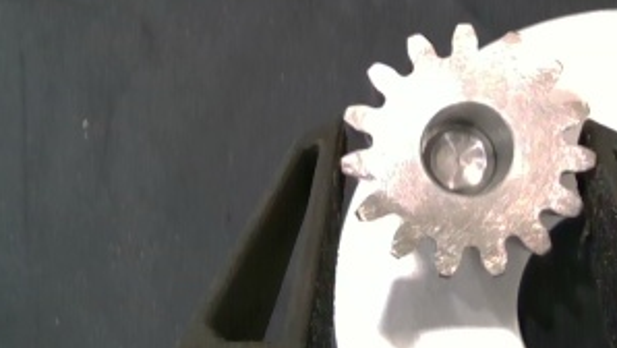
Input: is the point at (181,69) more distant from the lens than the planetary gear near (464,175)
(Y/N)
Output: Y.
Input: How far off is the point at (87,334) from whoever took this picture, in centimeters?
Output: Approx. 18.5 cm.
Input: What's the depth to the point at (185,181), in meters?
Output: Approx. 0.179 m.
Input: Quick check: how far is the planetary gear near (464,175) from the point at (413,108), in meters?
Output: Approx. 0.016 m.
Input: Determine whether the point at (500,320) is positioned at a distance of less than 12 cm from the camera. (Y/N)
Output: N.
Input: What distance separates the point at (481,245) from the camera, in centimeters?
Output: Approx. 10.6 cm.
